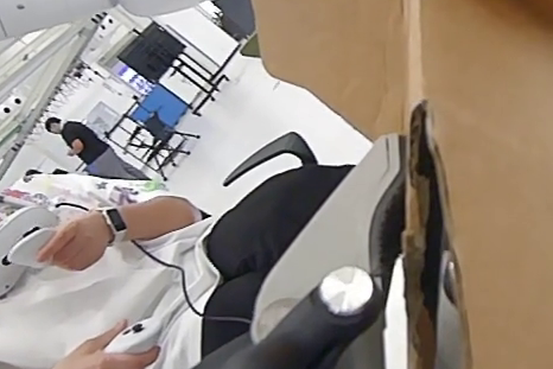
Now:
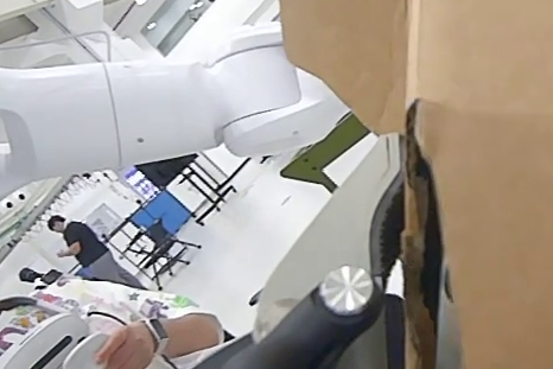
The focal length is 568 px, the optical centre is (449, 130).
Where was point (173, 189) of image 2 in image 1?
[166, 82]
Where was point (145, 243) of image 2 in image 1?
[144, 137]
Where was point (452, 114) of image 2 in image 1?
moved
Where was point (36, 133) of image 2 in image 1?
out of view
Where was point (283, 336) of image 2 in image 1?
on the gripper
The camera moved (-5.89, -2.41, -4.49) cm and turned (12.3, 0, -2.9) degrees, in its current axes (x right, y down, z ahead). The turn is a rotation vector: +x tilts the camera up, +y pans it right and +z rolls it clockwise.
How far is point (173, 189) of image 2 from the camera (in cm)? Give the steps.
Match in image 1: (166, 82)
Lens distortion: small
Corrected for the turn = (166, 82) rotated by (-12.3, 0, 2.9) degrees = (165, 190)
Shift in x = 165 - 173 = -8 px, too small to triangulate
Estimated depth ≈ 580.9 cm
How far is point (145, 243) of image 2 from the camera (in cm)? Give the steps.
Match in image 1: (144, 137)
Lens distortion: too large to triangulate
Estimated depth ≈ 534.3 cm
